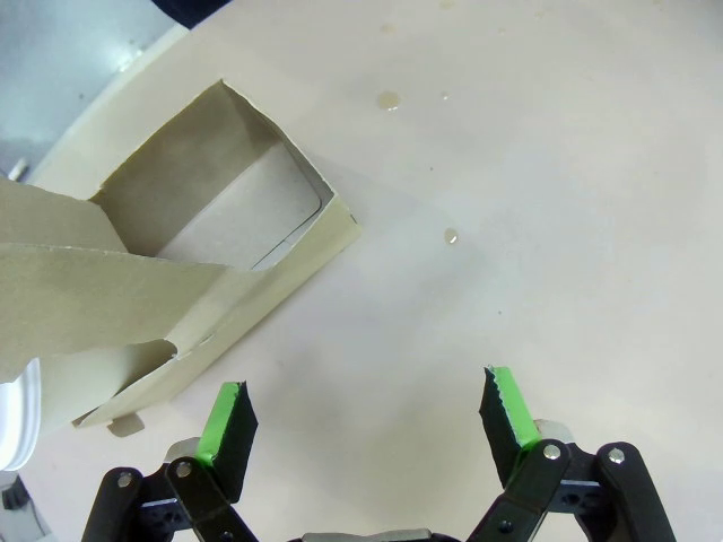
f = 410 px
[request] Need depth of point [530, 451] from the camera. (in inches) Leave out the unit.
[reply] 3.8
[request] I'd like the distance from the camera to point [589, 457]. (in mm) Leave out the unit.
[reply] 95
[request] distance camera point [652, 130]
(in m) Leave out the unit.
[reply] 0.224
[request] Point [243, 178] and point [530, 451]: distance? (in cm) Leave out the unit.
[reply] 23.1
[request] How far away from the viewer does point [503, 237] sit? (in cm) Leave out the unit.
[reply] 23.4
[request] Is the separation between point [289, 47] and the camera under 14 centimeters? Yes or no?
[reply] No.
